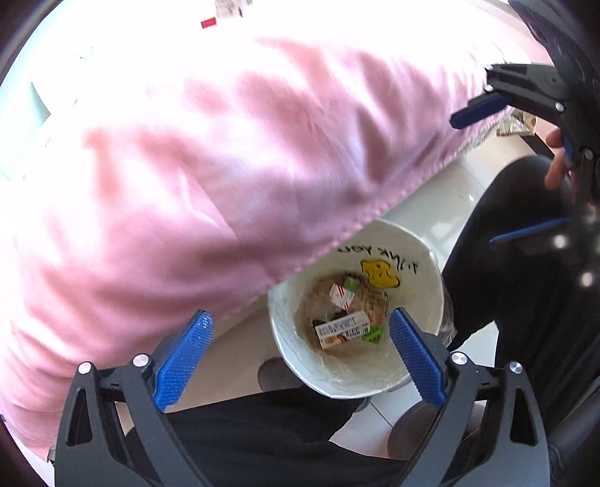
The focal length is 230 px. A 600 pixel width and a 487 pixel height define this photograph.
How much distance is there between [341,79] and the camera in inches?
4.22

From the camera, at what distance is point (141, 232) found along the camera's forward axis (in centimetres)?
9.1

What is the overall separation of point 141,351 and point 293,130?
174 millimetres

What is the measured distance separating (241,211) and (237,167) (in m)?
0.022

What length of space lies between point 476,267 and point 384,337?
0.259m

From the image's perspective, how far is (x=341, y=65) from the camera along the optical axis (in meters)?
0.104

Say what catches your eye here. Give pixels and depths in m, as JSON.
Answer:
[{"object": "lined trash bin", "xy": [420, 255], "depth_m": 0.313}, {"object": "pink bedding", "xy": [225, 169], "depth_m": 0.102}]

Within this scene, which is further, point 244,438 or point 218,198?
point 244,438

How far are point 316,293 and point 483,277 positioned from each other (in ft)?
1.220

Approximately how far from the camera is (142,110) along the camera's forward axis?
0.084 meters

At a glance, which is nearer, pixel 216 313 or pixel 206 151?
pixel 206 151

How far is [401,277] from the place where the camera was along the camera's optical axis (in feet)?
1.263

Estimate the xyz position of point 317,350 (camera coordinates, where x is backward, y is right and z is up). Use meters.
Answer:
(-0.444, 0.031, -0.211)

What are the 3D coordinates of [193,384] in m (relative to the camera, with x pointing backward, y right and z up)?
(-0.521, -0.314, -0.391)

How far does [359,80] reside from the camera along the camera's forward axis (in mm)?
111

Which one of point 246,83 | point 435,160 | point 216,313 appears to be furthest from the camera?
point 435,160

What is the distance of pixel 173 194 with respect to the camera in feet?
0.311

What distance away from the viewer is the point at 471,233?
26.6 centimetres
